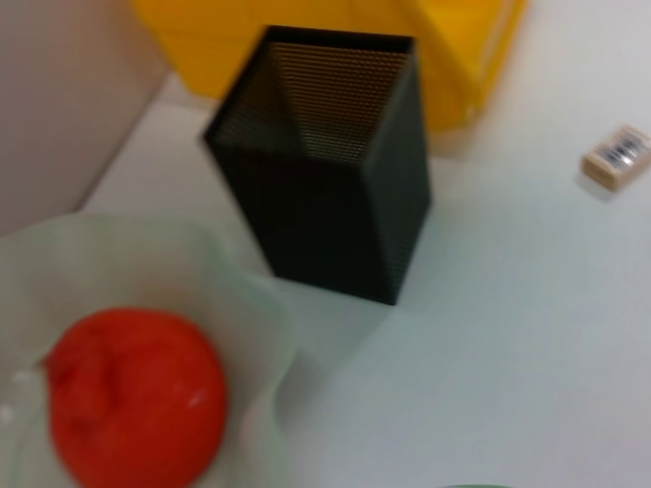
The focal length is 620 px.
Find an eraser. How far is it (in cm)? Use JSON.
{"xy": [617, 159], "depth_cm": 33.5}
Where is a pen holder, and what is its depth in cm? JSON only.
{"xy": [326, 172], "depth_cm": 24.6}
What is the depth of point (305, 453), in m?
0.286
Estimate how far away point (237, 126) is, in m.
0.282
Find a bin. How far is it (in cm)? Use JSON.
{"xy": [333, 36], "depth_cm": 28.6}
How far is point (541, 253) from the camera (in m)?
0.323
